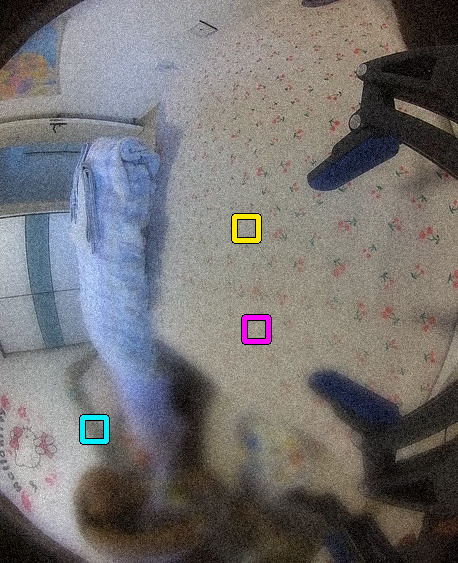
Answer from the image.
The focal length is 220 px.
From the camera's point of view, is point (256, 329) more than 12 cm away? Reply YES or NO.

YES

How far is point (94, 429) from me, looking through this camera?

114.6 cm

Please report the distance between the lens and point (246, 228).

27.5 cm

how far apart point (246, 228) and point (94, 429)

205.6 cm

